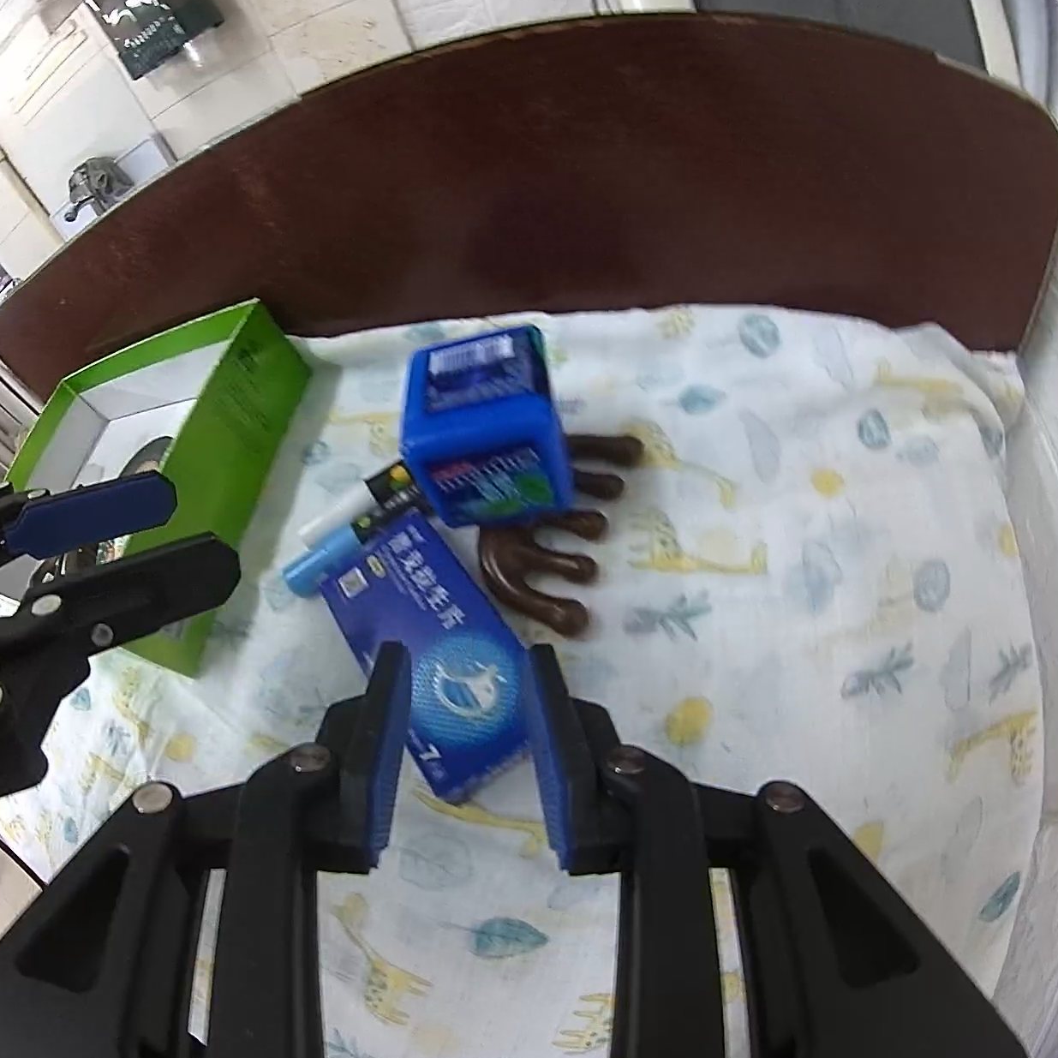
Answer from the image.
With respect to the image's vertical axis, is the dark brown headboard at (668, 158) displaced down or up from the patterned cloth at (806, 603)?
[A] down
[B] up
B
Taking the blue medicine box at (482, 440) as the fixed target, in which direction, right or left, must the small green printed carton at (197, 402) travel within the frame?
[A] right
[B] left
A
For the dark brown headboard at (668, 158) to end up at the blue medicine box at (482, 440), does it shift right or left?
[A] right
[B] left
B
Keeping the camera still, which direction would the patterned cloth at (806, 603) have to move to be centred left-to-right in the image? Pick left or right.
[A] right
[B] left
B
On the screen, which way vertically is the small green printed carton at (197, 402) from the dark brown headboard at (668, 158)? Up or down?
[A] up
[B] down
B
